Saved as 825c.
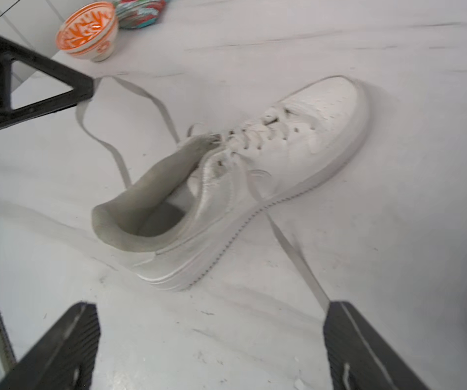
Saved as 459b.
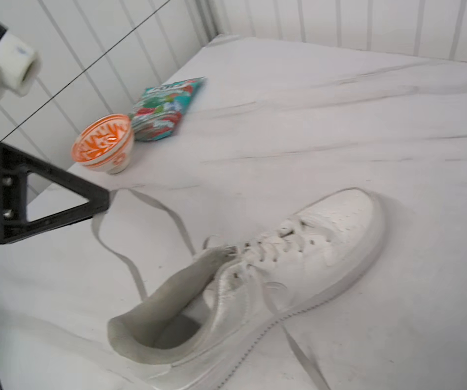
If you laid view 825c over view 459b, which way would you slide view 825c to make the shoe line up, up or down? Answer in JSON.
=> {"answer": "down"}
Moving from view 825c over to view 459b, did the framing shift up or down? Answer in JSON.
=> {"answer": "up"}
